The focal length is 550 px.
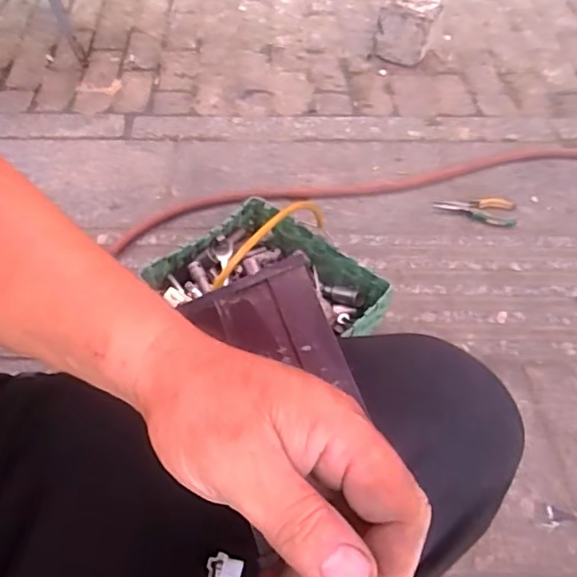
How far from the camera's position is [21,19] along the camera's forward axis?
5.201 ft

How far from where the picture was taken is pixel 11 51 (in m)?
1.489

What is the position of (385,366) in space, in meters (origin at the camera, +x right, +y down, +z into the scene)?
(0.058, 0.048, 0.359)

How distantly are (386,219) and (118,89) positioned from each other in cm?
78.7

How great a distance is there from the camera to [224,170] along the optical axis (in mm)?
1222

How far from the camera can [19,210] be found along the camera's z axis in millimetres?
318

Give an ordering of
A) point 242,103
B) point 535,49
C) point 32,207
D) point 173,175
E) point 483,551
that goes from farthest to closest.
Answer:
point 535,49 → point 242,103 → point 173,175 → point 483,551 → point 32,207

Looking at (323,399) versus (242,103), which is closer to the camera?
(323,399)

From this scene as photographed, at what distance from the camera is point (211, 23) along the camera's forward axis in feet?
5.319

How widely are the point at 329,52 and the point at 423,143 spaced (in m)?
0.456

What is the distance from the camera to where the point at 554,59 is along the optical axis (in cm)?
165.1

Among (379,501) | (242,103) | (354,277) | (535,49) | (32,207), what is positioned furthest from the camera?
(535,49)

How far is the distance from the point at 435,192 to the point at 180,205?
0.544 metres

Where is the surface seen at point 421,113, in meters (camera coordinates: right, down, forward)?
(0.326, -0.447, 1.435)

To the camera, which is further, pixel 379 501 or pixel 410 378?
pixel 410 378

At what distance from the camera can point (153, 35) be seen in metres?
1.576

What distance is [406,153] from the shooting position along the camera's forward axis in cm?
131.6

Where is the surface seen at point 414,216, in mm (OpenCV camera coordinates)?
(249, -150, 1166)

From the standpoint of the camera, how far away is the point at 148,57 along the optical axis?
1.496 meters

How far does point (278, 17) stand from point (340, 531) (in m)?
1.738

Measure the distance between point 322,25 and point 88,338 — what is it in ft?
5.493

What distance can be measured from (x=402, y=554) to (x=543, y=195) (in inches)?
47.08

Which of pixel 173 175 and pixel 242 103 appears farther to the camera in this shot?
pixel 242 103
